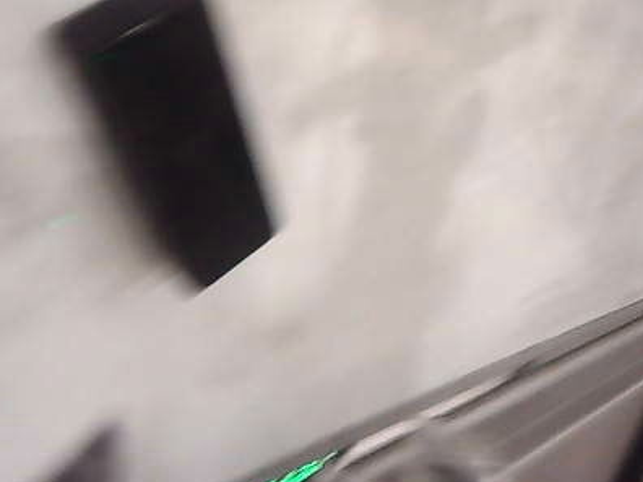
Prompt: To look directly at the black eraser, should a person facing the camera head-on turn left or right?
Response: Right

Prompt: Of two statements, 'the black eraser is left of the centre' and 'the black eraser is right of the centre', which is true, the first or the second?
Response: The first

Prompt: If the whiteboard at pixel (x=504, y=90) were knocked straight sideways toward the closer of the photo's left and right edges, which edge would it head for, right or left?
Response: Right

